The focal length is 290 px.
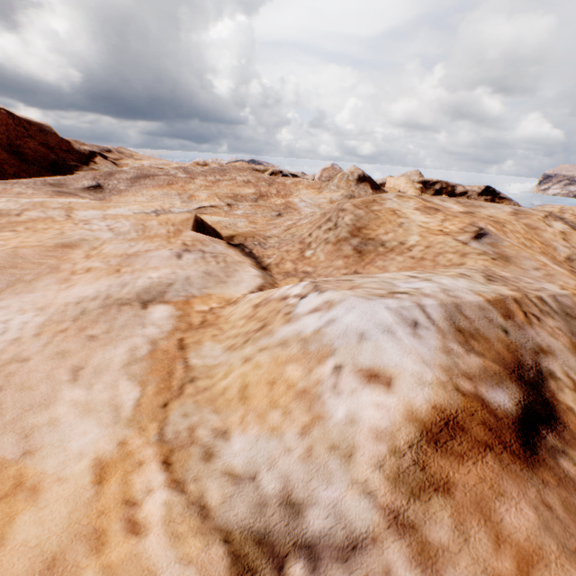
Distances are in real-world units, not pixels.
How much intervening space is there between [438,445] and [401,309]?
4.00 feet

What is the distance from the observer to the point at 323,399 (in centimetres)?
249

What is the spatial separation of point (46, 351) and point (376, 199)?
294 inches

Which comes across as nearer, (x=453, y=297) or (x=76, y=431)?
(x=76, y=431)

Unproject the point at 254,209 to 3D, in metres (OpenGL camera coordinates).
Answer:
(-2.04, 4.76, -17.39)

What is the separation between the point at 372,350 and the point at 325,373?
0.47 meters

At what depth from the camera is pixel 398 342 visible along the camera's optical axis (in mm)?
2582

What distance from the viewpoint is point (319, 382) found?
2584 mm

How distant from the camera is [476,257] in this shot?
5129 mm

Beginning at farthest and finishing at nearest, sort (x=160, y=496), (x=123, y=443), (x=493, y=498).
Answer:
(x=123, y=443) → (x=160, y=496) → (x=493, y=498)

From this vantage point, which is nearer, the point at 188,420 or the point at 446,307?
the point at 188,420

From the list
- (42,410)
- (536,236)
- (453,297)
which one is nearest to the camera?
(42,410)

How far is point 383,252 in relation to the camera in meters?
6.14

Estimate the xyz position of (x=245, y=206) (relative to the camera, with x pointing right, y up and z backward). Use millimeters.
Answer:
(-2621, 4993, -17656)

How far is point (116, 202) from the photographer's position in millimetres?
14539

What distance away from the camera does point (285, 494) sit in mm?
2191

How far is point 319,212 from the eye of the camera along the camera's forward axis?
34.3 ft

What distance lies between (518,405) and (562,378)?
1.06m

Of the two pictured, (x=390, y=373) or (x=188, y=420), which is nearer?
(x=390, y=373)

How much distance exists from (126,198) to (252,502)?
55.0 ft

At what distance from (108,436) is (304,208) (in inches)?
721

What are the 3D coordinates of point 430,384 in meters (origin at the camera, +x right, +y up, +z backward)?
(1.16, -0.79, -2.34)

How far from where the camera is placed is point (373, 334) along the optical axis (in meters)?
2.67
